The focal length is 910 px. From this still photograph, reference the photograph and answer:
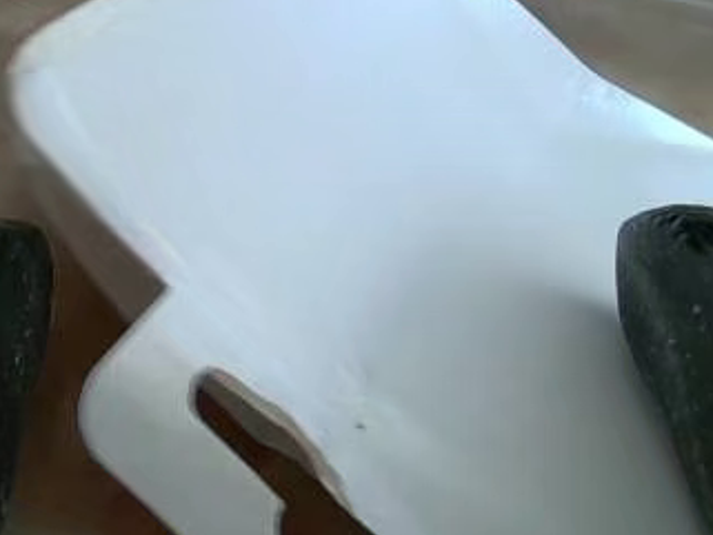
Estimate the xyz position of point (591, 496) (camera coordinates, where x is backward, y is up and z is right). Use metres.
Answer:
(-0.101, -0.024, 0.025)

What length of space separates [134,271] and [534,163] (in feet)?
0.20

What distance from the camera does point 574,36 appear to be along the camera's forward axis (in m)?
0.17

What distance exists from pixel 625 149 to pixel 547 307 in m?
0.04

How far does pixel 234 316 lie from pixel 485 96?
5.7 centimetres

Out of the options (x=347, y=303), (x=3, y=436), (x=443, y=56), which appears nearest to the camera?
(x=3, y=436)

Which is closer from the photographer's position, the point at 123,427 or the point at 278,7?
the point at 123,427

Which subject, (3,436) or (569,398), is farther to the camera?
(569,398)

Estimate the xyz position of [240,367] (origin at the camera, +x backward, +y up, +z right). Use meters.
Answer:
(-0.095, -0.010, -0.012)

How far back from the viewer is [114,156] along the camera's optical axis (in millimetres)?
102

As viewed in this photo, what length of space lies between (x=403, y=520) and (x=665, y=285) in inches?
1.39

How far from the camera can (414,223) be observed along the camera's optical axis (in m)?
0.12

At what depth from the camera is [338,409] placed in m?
0.10

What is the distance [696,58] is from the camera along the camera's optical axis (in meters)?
0.17

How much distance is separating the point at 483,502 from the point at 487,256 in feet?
0.10

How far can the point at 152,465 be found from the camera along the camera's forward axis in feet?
0.29

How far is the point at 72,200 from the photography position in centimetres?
10.1

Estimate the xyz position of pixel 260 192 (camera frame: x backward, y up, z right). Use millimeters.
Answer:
(-108, 9, -11)

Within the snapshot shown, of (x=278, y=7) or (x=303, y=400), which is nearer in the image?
(x=303, y=400)

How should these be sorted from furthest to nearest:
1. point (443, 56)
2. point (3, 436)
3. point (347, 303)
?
1. point (443, 56)
2. point (347, 303)
3. point (3, 436)

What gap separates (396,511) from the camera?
0.09 m

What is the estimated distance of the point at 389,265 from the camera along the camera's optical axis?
0.11 metres
